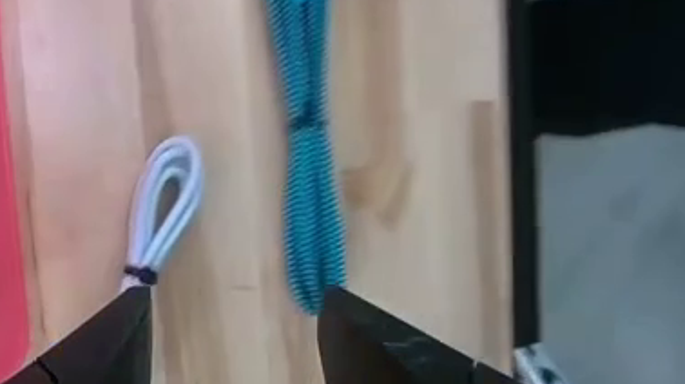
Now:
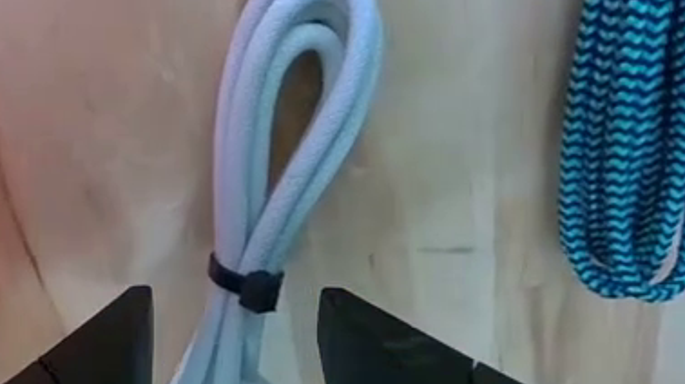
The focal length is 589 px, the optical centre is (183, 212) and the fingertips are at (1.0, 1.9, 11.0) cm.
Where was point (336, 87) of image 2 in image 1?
[184, 197]
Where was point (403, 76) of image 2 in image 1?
[213, 198]
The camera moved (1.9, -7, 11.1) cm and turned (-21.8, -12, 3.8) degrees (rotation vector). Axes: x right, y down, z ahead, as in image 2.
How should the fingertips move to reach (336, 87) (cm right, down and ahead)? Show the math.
Same point in image 1: (184, 197)
Lens distortion: small
Corrected for the turn = (184, 197) rotated by (21.8, 12, -3.8) degrees = (307, -50)
Disparity in y = -50 - 87 = -137 px
Pixels from centre = -50 - 212 = -262 px
Depth = (focal length * move down - pixels from centre * move ahead) / disparity = (589 * (-7) - (-262) * 11.1) / (-137) = (-4123 - (-2908.2)) / (-137) = -1214.8 / (-137) = 8.9 cm
Right of the camera = (x - centre x) * depth / focal length = (336 - 183) * 8.9 / 589 = 2.3 cm
Down from the camera = (y - centre y) * depth / focal length = (87 - 212) * 8.9 / 589 = -1.9 cm
Offset = (right, down, depth) - fingertips = (2.3, -1.9, 8.9) - (1.0, 1.9, 11.0) = (1.3, -3.8, -2.1) cm
Is that point where the fingertips would close? no
